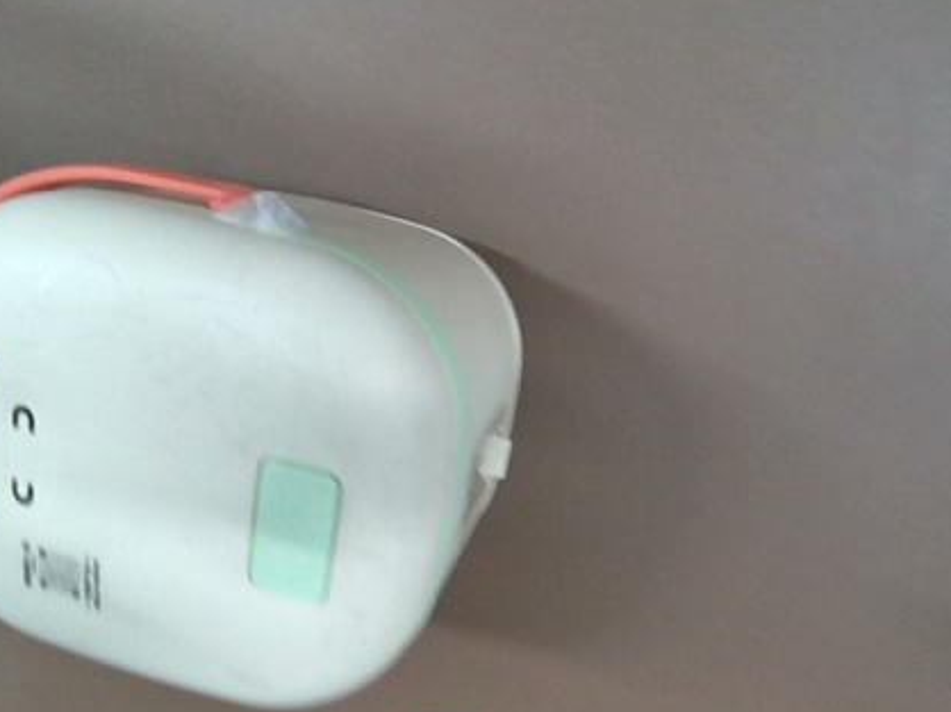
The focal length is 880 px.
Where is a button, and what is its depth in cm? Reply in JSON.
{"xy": [299, 497], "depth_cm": 26.3}
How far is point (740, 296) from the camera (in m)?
0.396
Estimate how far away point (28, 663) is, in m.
0.554
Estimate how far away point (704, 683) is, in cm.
45.5
